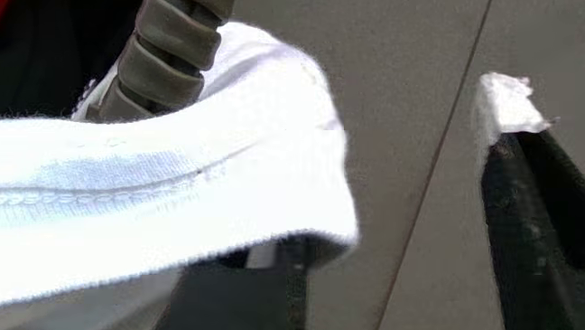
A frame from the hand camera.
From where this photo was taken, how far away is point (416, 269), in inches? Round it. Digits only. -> 23
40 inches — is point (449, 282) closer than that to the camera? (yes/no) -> Yes.
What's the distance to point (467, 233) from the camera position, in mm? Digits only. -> 580
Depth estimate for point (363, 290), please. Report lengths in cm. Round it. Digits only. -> 59
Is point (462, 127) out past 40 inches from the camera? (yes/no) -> No.
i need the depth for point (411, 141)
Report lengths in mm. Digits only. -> 550
